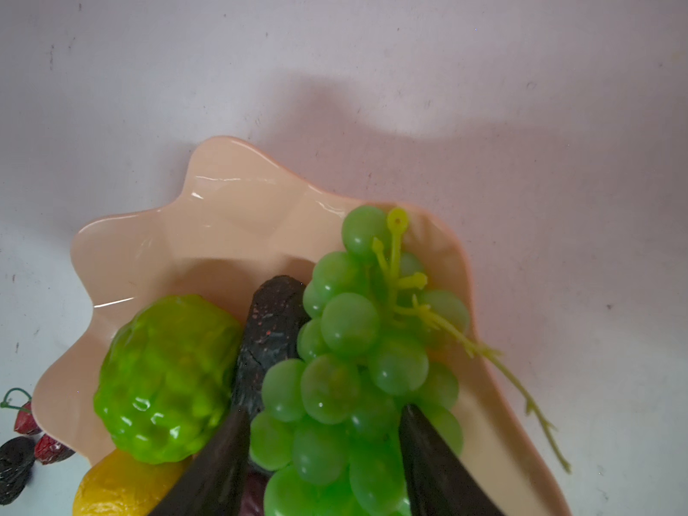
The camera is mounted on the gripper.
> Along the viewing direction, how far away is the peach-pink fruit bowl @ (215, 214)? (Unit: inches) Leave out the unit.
6.0
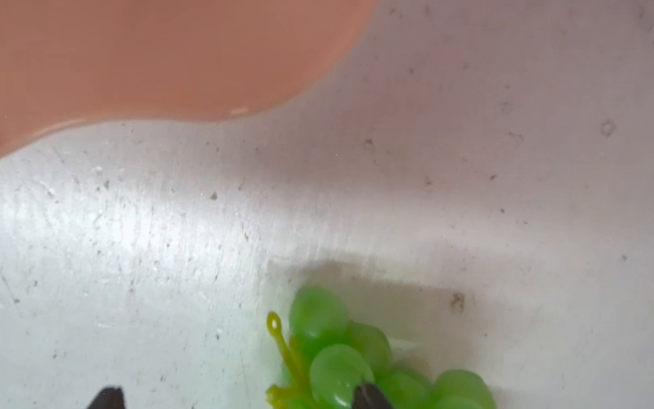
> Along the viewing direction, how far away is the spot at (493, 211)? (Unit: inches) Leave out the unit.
6.5
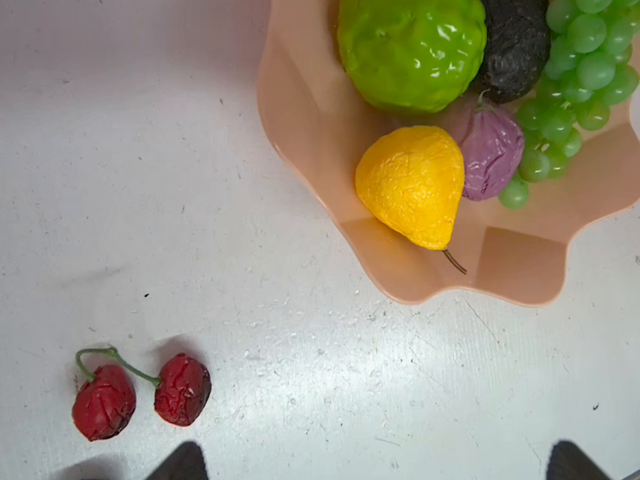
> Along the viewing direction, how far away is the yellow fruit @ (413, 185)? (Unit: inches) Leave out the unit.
7.9
